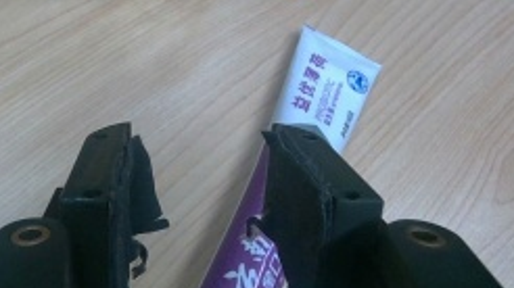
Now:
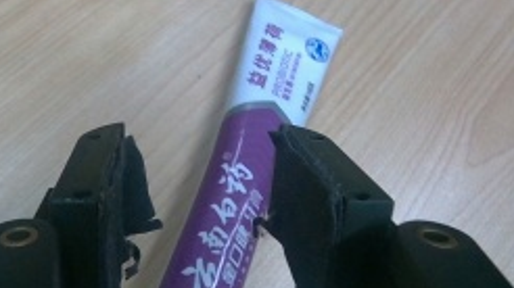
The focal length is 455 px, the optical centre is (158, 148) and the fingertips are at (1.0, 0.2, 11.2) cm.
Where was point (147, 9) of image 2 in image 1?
[199, 31]
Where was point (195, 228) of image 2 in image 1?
[236, 237]
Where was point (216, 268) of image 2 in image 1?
[256, 274]
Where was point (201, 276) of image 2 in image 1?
[243, 281]
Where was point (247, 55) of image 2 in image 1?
[292, 80]
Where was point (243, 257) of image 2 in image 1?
[281, 267]
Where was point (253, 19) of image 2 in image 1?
[299, 48]
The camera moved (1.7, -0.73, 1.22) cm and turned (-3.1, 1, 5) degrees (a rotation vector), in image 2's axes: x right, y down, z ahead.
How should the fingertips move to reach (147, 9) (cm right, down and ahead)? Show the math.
Match in image 1: (199, 31)
Lens distortion: small
With the camera's turn undone = (199, 31) rotated by (3.1, -1, -5) degrees = (180, 2)
Shift in x = 180 - 147 = 33 px
Pixels from centre = 180 - 158 = 22 px
Depth = (focal length × move right - pixels from centre × move ahead) / shift = (455 × 1.7 - 22 × 1.22) / 33 = (773.5 - 26.84) / 33 = 746.66 / 33 = 22.6 cm
Right of the camera = (x - centre x) × depth / focal length = (147 - 158) × 22.6 / 455 = -0.5 cm
Down from the camera = (y - centre y) × depth / focal length = (9 - 148) × 22.6 / 455 = -6.9 cm
From the fingertips = (right, down, depth) - fingertips = (-0.5, -6.9, 22.6) - (1.0, 0.2, 11.2) = (-1.5, -7.1, 11.4) cm
Would closing now pinch that exact spot? no
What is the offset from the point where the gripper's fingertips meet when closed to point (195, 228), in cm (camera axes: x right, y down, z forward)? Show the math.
Match in image 1: (236, 237)
Lens distortion: small
With the camera's turn undone = (236, 237) rotated by (3.1, -1, -5) degrees = (234, 205)
Shift in x = 234 - 195 = 39 px
Pixels from centre = 234 - 158 = 76 px
Depth = (focal length × move right - pixels from centre × move ahead) / shift = (455 × 1.7 - 76 × 1.22) / 39 = (773.5 - 92.72) / 39 = 680.78 / 39 = 17.5 cm
Right of the camera = (x - centre x) × depth / focal length = (195 - 158) × 17.5 / 455 = 1.4 cm
Down from the camera = (y - centre y) × depth / focal length = (228 - 148) × 17.5 / 455 = 3.1 cm
From the fingertips = (right, down, depth) - fingertips = (1.4, 3.1, 17.5) - (1.0, 0.2, 11.2) = (0.4, 2.9, 6.3) cm
Would closing now pinch that exact spot? no
